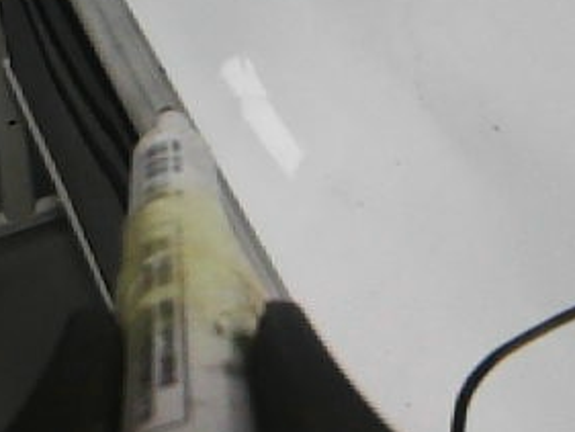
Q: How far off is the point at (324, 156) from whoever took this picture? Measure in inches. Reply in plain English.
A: I'd estimate 12.8 in.
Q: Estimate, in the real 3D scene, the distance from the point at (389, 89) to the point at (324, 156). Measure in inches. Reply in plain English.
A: Around 1.2 in.
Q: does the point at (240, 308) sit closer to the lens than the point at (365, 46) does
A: Yes
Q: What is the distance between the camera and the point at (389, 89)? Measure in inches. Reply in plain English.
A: Maybe 12.6 in.
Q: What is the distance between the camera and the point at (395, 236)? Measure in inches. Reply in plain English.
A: About 12.2 in.
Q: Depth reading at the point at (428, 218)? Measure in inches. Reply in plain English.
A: Somewhere near 12.0 in.
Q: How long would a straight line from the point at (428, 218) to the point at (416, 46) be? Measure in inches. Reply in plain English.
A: Straight line: 2.2 in.
